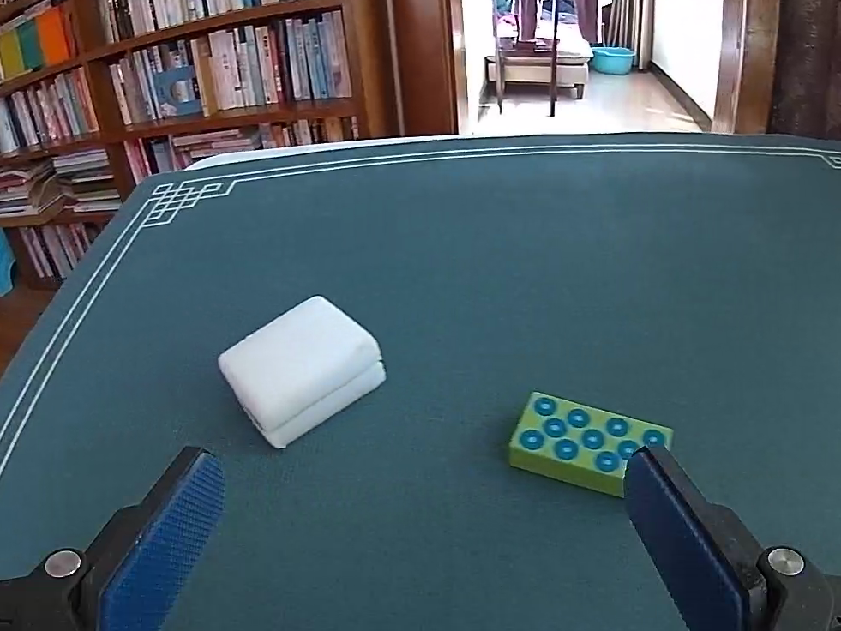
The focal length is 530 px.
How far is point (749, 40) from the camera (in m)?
0.452
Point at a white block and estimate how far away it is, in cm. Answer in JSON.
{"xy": [302, 368], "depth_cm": 21.4}
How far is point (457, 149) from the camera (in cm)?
43.2
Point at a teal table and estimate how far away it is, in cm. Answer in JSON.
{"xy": [509, 256], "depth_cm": 31.2}
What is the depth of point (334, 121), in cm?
119.4
